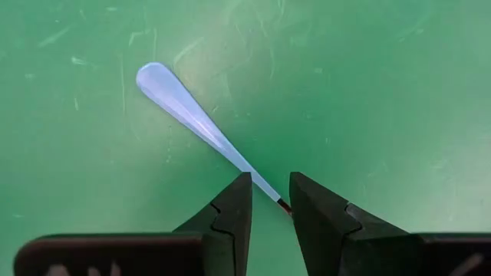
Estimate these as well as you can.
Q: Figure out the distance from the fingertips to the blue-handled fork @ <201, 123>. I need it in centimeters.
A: Roughly 5 cm.
